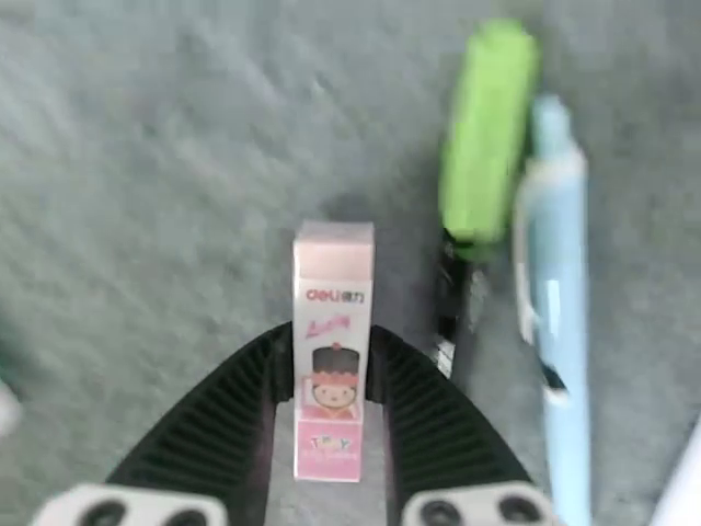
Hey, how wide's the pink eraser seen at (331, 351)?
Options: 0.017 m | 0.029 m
0.017 m
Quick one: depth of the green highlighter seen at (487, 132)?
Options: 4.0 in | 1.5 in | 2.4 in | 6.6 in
4.0 in
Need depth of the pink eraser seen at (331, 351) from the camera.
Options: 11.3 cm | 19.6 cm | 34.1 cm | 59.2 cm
11.3 cm
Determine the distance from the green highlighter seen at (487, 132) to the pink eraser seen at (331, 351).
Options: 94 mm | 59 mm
59 mm
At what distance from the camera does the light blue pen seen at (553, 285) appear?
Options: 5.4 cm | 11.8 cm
11.8 cm
